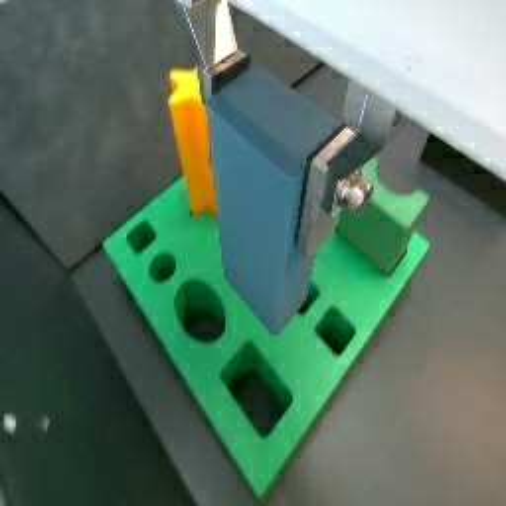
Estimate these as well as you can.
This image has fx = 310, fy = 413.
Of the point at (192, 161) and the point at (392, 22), the point at (192, 161) is lower.
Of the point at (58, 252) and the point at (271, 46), the point at (58, 252) is lower.
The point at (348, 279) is 0.049 metres above the table.
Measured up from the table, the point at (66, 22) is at 0.137 metres.
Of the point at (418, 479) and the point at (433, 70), the point at (418, 479) is lower.
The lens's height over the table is 0.291 metres.
